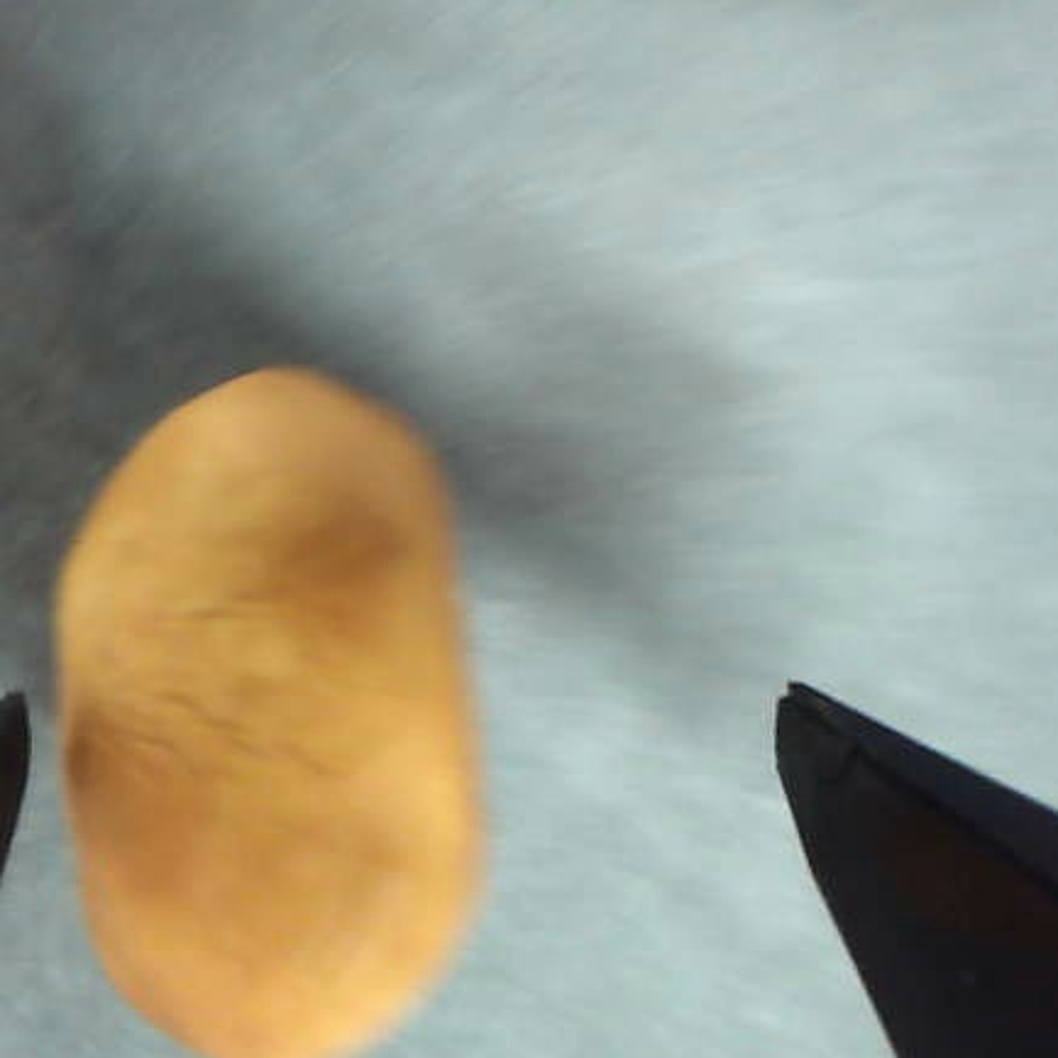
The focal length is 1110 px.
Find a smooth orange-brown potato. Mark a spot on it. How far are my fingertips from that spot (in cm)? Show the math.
Where the fingertips would meet: pixel (405, 726), depth ≈ 13.3 cm
Smooth orange-brown potato: pixel (272, 758), depth ≈ 13.0 cm
Ahead = object depth - fingertip depth = 13.0 - 13.3 = -0.3 cm
Right of the fingertips ≈ -1.6 cm
Down from the fingertips ≈ 0.3 cm
Total distance = √(ahead² + right² + down²) = √((-0.3)² + (-1.6)² + 0.3²) = 1.7 cm
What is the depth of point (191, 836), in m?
0.130
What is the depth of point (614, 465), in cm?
18.4
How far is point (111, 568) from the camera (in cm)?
13.9
